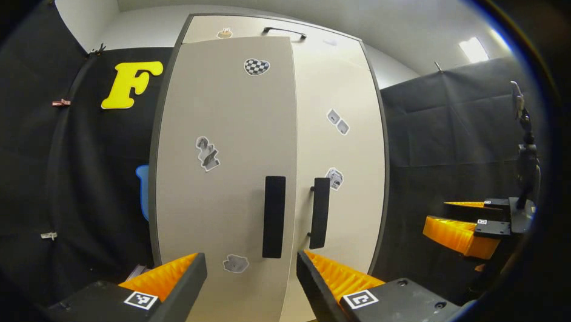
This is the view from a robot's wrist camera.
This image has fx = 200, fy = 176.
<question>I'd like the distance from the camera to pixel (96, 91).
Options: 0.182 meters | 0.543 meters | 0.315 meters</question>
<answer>0.543 meters</answer>
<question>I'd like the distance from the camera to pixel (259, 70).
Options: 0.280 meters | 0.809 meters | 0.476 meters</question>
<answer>0.280 meters</answer>
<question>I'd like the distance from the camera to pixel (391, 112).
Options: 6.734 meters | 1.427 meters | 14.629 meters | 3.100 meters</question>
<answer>1.427 meters</answer>
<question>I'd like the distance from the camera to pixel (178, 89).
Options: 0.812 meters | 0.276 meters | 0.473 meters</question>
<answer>0.276 meters</answer>
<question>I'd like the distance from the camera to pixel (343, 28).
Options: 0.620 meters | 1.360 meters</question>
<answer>1.360 meters</answer>
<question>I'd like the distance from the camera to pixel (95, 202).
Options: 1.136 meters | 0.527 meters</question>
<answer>0.527 meters</answer>
